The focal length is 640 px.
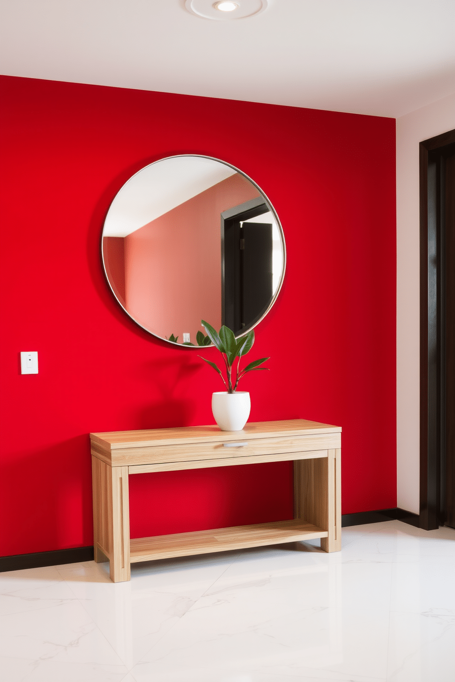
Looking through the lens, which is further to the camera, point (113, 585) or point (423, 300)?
point (423, 300)

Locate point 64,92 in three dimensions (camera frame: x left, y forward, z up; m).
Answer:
(0.79, 3.08, 1.20)

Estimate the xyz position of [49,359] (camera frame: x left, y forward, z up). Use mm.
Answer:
(857, 3064, -87)

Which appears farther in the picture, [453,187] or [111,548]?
[453,187]

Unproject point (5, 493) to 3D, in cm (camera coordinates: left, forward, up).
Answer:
(104, 297, -71)

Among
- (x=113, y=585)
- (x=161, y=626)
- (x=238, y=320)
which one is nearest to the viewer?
(x=161, y=626)

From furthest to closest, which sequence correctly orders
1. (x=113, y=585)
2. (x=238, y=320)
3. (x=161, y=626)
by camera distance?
(x=238, y=320) > (x=113, y=585) > (x=161, y=626)

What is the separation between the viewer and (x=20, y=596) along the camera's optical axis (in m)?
2.66

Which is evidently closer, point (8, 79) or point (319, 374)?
point (8, 79)

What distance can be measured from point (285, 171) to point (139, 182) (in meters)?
0.83

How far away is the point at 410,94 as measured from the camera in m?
3.36

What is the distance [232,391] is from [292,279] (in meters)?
0.78

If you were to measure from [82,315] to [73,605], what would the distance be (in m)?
1.32

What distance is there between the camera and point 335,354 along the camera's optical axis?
3.63 meters

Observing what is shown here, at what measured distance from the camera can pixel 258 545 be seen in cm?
305

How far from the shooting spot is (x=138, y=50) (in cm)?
276

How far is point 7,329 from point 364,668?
2070mm

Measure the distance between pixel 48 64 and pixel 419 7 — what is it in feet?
5.26

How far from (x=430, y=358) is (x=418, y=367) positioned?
11 centimetres

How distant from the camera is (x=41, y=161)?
9.98 ft

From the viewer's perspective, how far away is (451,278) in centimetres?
349

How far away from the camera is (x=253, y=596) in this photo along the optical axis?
2625 mm

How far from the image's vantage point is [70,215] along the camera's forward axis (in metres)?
3.10
